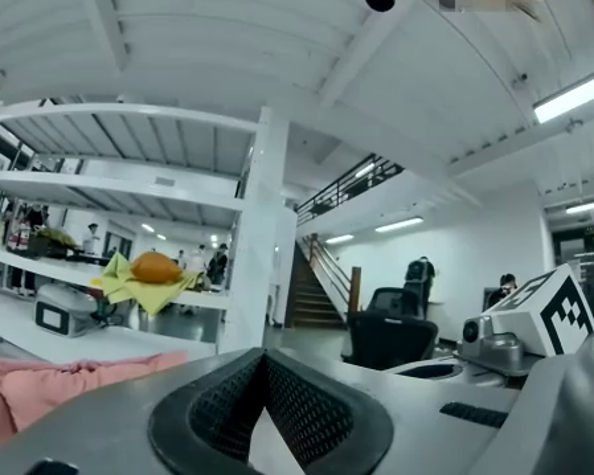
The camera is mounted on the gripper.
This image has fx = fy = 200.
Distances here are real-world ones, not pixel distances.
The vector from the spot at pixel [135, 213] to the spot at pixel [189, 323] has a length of 2.23 meters.
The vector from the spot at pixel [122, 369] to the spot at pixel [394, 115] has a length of 2.58 meters.
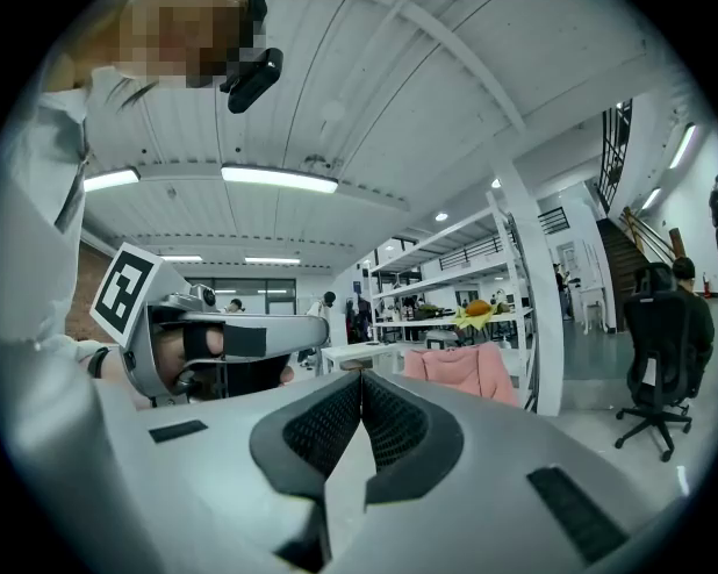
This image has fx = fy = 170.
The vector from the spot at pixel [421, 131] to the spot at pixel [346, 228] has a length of 2.16 meters.
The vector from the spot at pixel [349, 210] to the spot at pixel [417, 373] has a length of 2.53 meters.
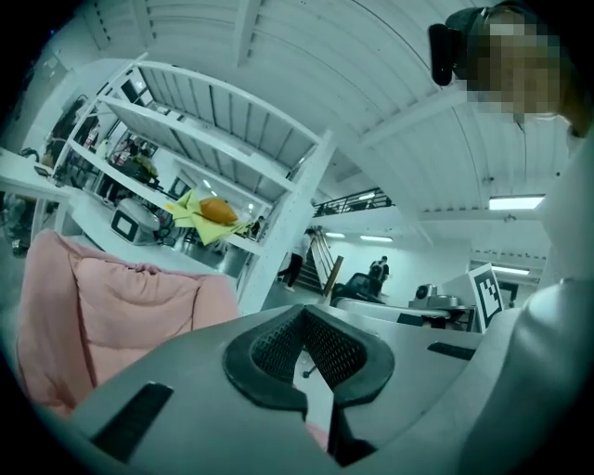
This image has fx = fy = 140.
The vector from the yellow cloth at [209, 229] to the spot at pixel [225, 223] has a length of 0.09 meters.
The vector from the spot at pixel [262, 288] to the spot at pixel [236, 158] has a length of 1.02 meters.
